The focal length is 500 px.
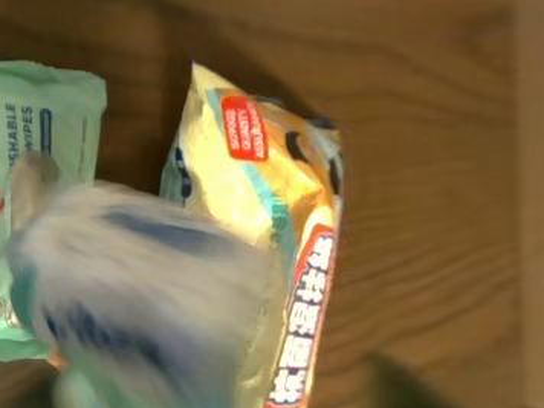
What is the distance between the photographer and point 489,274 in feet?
1.45

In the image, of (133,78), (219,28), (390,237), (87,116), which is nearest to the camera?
(87,116)

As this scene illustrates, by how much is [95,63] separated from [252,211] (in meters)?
0.10

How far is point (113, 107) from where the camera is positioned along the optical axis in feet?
0.74

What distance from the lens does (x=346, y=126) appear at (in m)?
0.33

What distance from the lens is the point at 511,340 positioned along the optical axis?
0.47 m

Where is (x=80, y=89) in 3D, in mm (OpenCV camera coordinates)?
(-78, -47, 195)

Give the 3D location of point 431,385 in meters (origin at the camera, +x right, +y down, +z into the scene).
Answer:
(0.120, 0.139, 0.392)

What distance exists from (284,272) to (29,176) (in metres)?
0.11

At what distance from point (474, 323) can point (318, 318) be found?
9.51 inches

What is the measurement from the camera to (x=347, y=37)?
327mm

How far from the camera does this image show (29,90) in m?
0.18

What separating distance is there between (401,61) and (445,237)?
0.14 m

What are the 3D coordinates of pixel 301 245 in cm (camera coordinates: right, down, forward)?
(1.2, 1.8, 22.4)

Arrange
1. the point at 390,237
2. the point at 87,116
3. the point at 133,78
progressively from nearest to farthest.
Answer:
the point at 87,116 < the point at 133,78 < the point at 390,237

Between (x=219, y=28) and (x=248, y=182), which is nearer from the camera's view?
(x=248, y=182)

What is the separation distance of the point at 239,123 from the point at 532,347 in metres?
0.42

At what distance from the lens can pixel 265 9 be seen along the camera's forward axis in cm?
28.3

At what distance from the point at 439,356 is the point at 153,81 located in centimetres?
30.2

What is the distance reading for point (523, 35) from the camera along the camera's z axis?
0.47m

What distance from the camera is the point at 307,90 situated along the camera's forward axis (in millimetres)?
306

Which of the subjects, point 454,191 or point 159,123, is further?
point 454,191

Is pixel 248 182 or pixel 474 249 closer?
pixel 248 182
